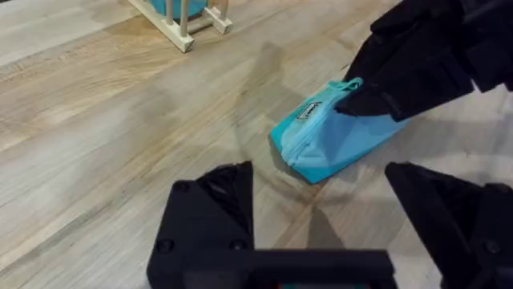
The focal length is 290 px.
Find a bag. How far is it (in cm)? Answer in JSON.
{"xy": [323, 139], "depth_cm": 27.7}
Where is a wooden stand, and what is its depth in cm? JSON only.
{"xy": [177, 31], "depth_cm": 35.8}
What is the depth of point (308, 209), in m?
0.305
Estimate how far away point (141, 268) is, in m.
0.241
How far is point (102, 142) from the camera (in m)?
0.284
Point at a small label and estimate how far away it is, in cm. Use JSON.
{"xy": [303, 116], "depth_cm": 30.8}
